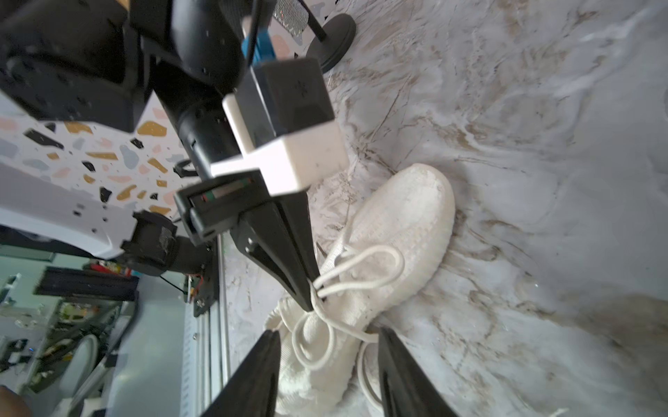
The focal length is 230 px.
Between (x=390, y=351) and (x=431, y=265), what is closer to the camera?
(x=390, y=351)

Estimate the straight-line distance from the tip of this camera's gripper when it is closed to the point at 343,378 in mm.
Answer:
122

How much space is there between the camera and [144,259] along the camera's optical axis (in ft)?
1.22

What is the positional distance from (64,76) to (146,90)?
38 millimetres

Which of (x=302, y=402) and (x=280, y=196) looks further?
(x=302, y=402)

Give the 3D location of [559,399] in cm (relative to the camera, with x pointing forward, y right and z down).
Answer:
(13.3, 13.2, 10.3)

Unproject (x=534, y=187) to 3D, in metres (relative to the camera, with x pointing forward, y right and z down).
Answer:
(0.173, 0.152, -0.014)

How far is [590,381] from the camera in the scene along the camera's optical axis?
0.13 meters

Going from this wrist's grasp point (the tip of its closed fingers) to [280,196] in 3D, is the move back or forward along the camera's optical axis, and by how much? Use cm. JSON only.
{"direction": "forward", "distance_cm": 6.0}

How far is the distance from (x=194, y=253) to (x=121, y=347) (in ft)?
1.53

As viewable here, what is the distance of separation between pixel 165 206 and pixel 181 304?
0.36 meters

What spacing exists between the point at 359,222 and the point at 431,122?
0.13 metres

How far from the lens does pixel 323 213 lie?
0.31 m

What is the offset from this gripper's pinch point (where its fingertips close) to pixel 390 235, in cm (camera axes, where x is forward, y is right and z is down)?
(10.3, 5.2, -2.8)

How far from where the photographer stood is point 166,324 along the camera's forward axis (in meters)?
0.51

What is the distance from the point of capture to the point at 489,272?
6.84 inches

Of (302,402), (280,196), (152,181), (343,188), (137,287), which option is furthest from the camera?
(137,287)

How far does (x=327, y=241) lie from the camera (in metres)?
0.29

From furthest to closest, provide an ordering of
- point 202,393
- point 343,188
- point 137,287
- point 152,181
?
point 137,287
point 152,181
point 202,393
point 343,188

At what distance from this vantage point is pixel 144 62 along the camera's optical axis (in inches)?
5.72

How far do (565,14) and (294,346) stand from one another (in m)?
0.34

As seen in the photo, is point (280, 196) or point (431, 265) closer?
point (280, 196)

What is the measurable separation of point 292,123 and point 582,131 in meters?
0.21

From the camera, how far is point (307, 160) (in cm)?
9.1

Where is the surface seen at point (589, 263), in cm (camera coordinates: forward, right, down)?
(14.3, 16.0, 3.3)

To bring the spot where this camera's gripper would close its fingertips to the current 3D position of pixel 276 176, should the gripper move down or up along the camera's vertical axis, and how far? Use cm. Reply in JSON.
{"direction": "up", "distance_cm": 6.3}

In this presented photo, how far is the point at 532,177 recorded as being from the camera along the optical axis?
0.18 meters
